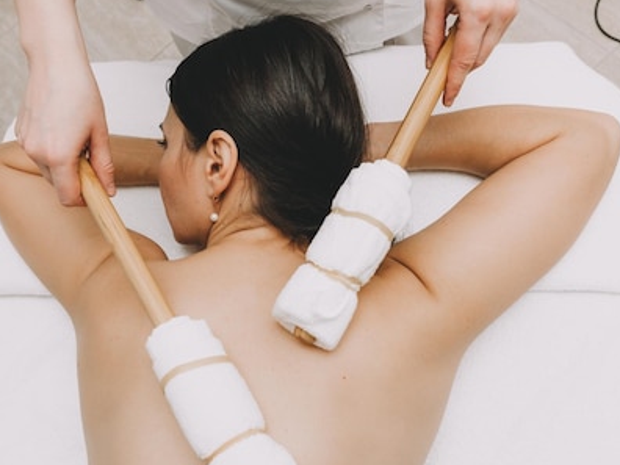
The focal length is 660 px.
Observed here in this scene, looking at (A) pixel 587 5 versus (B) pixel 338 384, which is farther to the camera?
(A) pixel 587 5

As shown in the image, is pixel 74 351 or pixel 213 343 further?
pixel 74 351

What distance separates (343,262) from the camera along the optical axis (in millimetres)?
680

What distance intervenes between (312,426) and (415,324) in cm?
17

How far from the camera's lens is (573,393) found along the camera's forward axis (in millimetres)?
906

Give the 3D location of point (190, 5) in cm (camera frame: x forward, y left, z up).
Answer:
(100, 18, 35)

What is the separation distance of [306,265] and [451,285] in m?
0.19

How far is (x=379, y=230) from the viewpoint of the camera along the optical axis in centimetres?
69

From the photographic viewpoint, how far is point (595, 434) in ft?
2.90

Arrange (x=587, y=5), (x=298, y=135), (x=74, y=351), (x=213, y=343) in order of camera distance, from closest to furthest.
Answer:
(x=213, y=343) → (x=298, y=135) → (x=74, y=351) → (x=587, y=5)

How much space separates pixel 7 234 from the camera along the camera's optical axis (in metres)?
0.99

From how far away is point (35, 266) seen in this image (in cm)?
93

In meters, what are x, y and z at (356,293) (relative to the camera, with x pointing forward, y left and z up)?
(0.70, -0.05, -0.06)

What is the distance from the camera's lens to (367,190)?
70 cm

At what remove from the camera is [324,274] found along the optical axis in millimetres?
677

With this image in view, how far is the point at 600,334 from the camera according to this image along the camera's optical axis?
3.07ft

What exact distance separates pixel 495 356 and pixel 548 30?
1132 mm

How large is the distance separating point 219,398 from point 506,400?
46cm

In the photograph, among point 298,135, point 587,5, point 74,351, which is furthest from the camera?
point 587,5

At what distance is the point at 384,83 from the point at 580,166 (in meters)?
0.36

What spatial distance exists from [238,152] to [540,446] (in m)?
0.55

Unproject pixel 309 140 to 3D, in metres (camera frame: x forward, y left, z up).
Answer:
(0.79, 0.00, 0.11)

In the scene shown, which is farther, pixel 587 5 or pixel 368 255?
pixel 587 5
